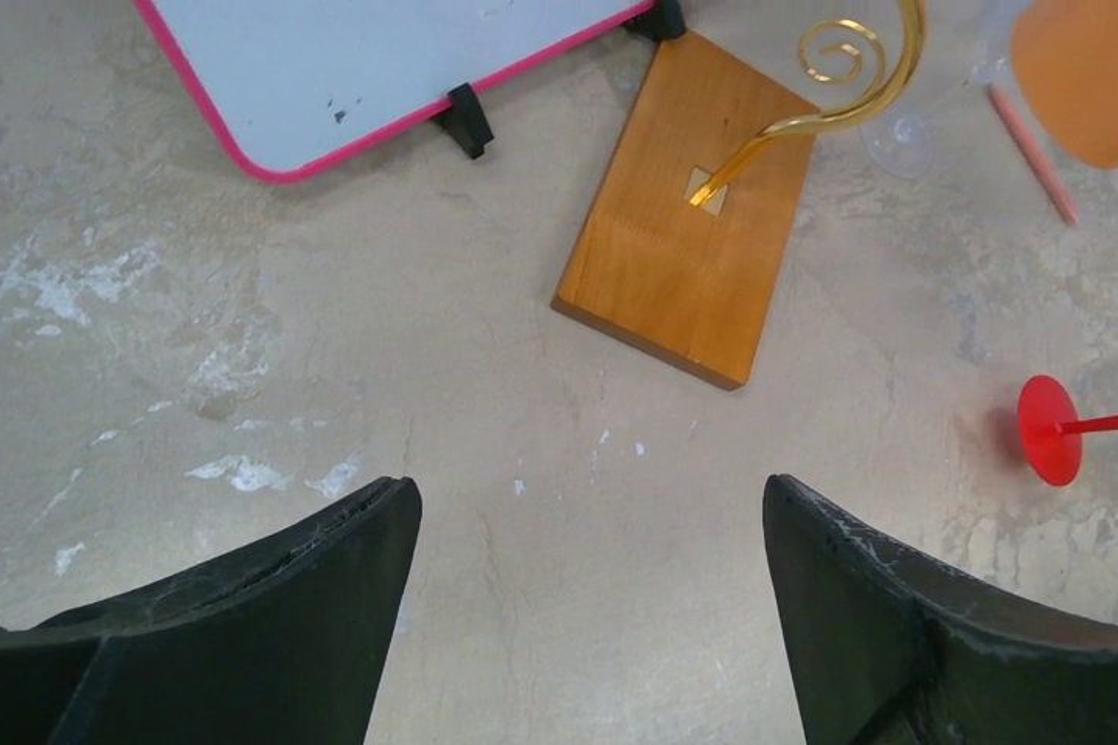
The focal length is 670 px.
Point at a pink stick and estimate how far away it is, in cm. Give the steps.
Pixel: (1041, 163)
Endpoints: (990, 84), (1077, 222)
Span in the image = sqrt((1077 - 990)^2 + (222 - 84)^2) = 163 px
Physical span: about 13.6 cm
Distance = focal length * physical span / span in the image = 670 * 13.6 / 163 = 55.9 cm
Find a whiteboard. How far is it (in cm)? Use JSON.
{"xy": [314, 76], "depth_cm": 30.0}
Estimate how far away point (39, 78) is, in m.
0.309
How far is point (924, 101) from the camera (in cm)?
52.3
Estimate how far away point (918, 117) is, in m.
0.516
